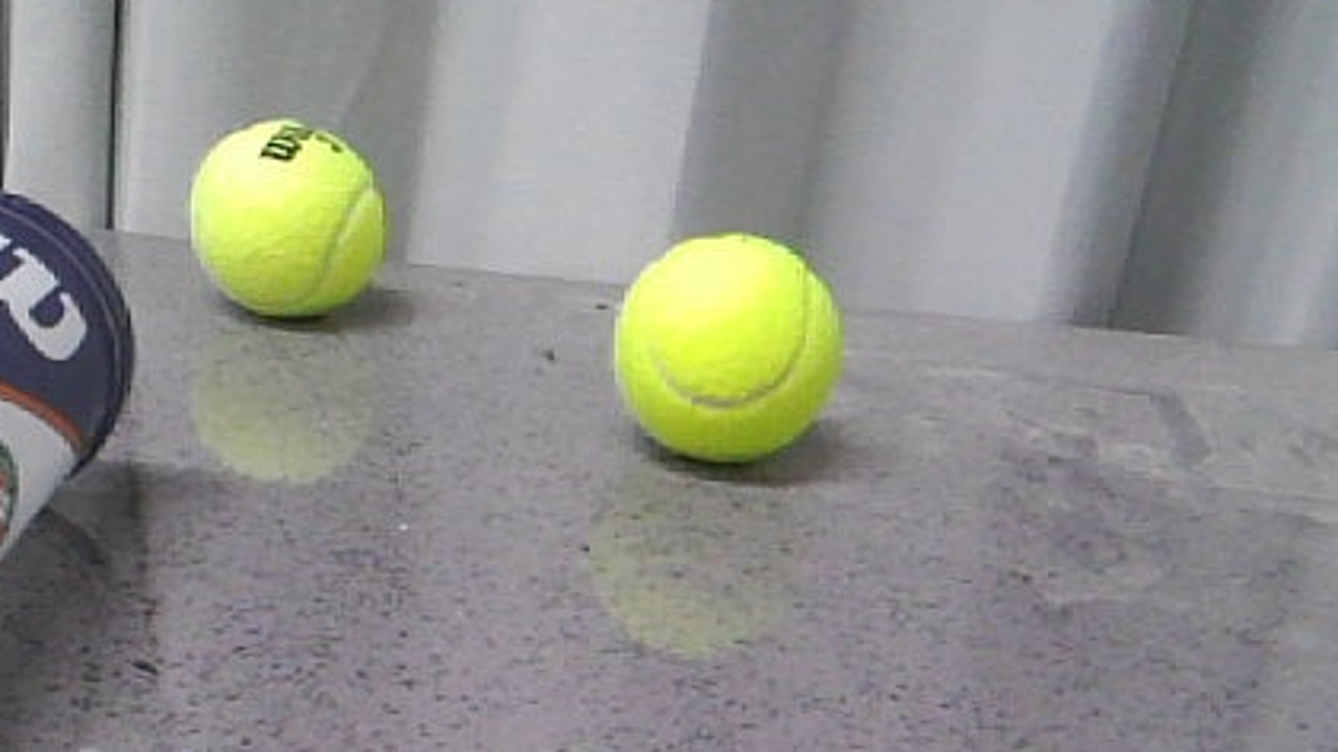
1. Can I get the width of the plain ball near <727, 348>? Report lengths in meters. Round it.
0.06 meters
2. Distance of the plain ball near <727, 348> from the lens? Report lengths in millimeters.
435 millimeters
